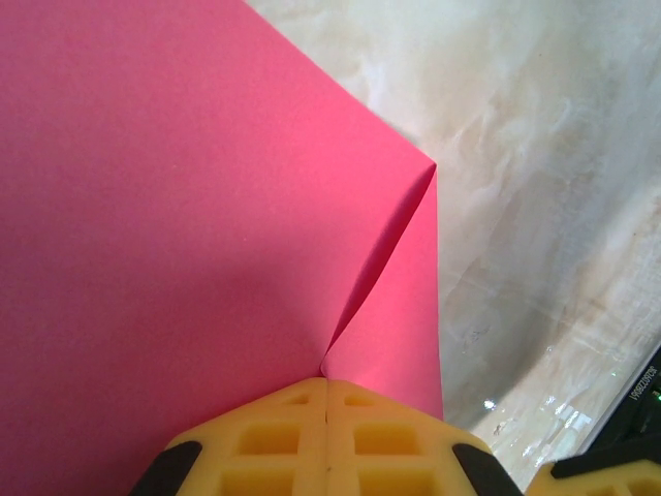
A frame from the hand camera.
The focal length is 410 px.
Operator: Along the viewing direction, how far away is point 285,132, in centimeters?
Robot: Relative to the camera, point 285,132 sits at a depth of 6.8cm.
Operator: which is nearer, point 94,420 or point 508,300
Robot: From the camera's viewpoint, the closer of point 94,420 and point 508,300 is point 94,420.
Operator: Compute the depth of point 283,315 in camera coordinates. Give it in centimeters.
Robot: Along the camera's viewing axis, point 283,315 is 8.0cm out.
Operator: Depth reading at point 306,153, in centimeters?
Robot: The estimated depth of point 306,153 from the camera is 7.2cm.
Operator: farther from camera: point 552,450 or point 95,111?
Robot: Between point 552,450 and point 95,111, the object deeper in the scene is point 552,450.
Operator: How far is point 306,153 away from point 94,420, in centimeters?
Robot: The 3D distance between point 306,153 and point 94,420 comes to 5.5cm.
